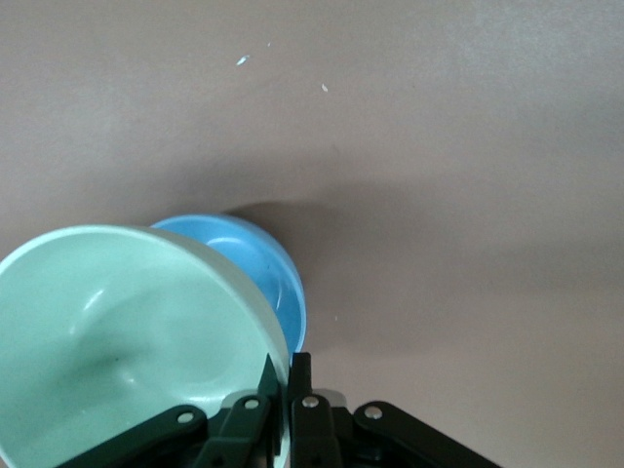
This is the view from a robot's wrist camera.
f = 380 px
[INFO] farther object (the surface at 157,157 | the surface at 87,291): The surface at 157,157
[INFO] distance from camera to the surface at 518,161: 23.7 centimetres
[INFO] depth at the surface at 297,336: 26.0 centimetres
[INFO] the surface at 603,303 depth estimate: 25.4 centimetres
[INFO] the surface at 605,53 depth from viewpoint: 21.3 centimetres
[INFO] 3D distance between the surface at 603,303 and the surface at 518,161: 11.7 centimetres
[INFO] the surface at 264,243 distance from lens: 23.8 centimetres
